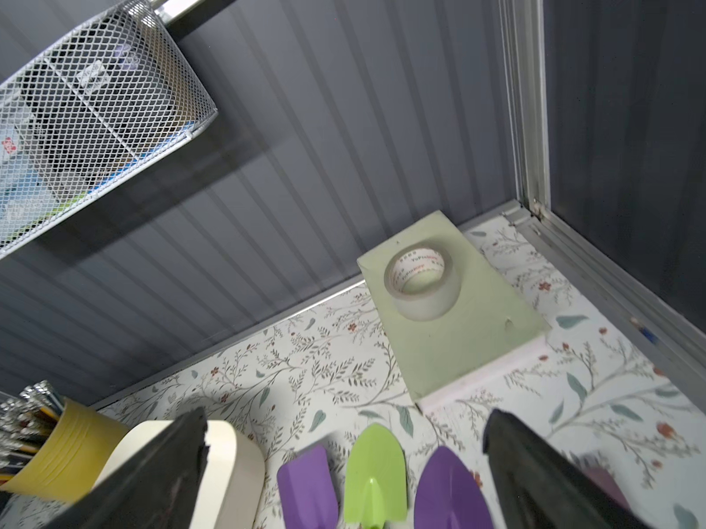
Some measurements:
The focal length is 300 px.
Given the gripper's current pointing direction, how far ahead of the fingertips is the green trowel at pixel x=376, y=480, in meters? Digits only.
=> 0.132
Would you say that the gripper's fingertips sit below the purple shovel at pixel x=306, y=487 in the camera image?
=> no
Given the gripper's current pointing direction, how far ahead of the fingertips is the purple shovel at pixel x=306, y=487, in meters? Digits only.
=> 0.143
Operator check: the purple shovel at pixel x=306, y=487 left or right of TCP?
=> left
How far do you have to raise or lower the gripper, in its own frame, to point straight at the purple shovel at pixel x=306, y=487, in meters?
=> 0.304 down
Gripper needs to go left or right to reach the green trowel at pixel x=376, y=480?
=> right
